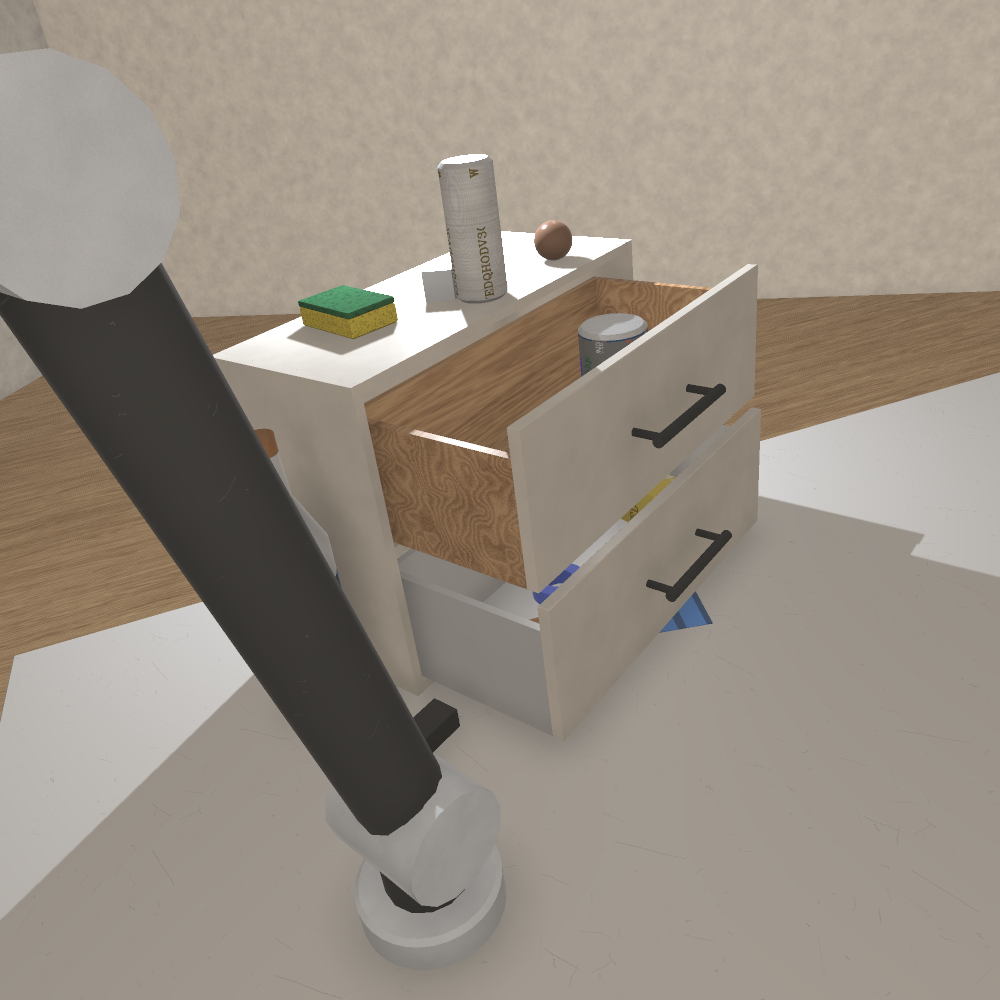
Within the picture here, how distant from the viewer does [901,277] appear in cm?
375.5

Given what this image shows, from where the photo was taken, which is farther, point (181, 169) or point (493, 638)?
point (181, 169)

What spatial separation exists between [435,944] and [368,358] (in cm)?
47.5

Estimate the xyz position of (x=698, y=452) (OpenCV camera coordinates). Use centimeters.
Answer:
(24.2, -5.8, 107.4)

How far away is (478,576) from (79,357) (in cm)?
65.6

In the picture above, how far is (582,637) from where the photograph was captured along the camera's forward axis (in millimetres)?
787

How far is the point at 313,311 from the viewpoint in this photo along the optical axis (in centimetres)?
86.3

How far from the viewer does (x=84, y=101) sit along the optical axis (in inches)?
12.29

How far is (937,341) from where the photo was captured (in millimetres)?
3312

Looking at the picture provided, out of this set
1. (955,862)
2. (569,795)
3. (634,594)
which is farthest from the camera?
(634,594)

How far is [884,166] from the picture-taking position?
355.6 cm

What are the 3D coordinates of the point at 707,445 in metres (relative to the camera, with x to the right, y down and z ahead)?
(0.250, -0.066, 1.061)

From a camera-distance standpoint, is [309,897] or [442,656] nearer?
[309,897]

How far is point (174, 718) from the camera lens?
0.913 m

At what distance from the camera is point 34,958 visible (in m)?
0.691

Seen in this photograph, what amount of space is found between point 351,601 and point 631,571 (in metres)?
0.282

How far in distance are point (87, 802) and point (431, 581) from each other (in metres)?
0.384
